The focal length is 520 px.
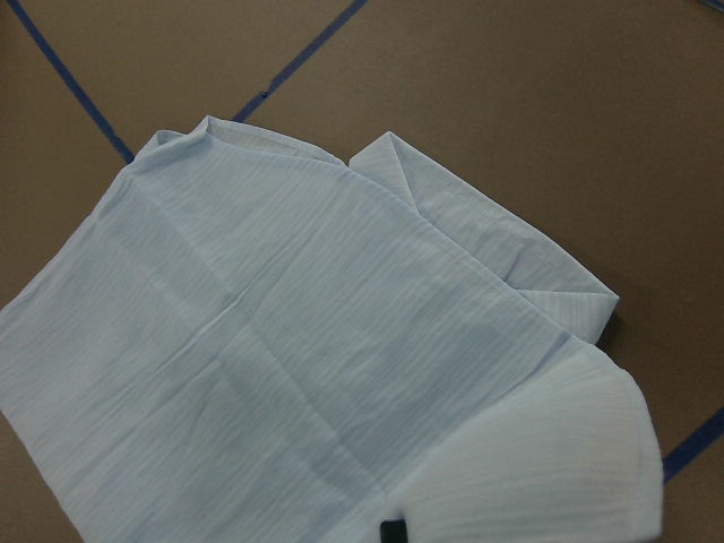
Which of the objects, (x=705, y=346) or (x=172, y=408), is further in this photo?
(x=172, y=408)

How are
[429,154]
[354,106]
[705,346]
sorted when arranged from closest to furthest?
[705,346]
[429,154]
[354,106]

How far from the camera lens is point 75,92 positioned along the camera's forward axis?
50.8cm

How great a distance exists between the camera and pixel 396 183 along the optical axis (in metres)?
0.390

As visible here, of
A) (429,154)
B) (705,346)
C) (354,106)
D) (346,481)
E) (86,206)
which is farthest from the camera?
(86,206)

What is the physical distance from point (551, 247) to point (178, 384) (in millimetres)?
290

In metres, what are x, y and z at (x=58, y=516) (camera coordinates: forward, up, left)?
(0.404, -0.191, 0.237)

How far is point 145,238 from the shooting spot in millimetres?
439

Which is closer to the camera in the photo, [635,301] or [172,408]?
[635,301]

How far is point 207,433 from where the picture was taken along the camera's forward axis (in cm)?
38.3

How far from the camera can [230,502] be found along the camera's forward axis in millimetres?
365

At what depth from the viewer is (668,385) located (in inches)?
12.27

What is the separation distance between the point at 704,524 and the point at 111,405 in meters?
0.408

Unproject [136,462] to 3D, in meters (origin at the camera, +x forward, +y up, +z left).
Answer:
(0.392, -0.144, 0.170)

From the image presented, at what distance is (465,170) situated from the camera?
37.9 centimetres

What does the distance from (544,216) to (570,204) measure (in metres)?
0.019

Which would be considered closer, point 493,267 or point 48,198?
point 493,267

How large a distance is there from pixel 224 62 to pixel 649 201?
36.1 cm

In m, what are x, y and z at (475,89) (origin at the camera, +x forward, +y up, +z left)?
(0.391, 0.135, -0.084)

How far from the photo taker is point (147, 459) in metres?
0.390

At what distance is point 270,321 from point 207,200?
12.0 centimetres

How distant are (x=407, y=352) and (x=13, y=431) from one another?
34.0 cm

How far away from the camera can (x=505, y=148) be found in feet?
1.229
